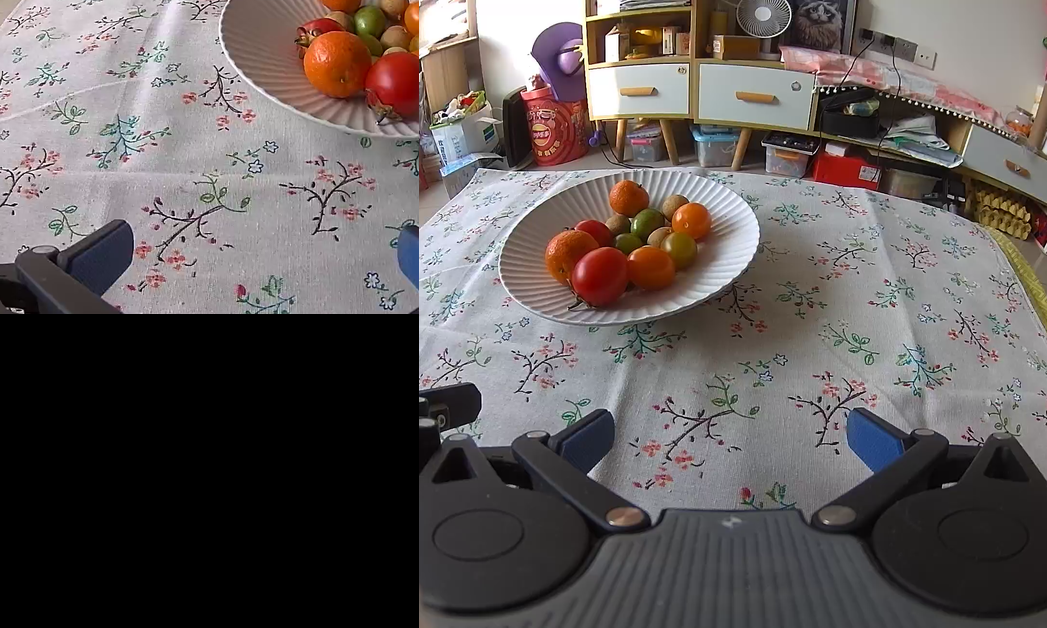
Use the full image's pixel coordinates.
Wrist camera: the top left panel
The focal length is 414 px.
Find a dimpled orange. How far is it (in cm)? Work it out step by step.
Location: (336, 63)
Edge pixels: (325, 95), (347, 32)
Size in the image = √((347 - 325)² + (95 - 32)²) = 67 px
True size ≈ 4.1 cm
Distance = focal length · true size / size in the image = 414 · 4.1 / 67 = 25.3 cm
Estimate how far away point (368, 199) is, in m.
0.235
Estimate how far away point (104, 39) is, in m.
0.334
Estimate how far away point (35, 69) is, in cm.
31.8
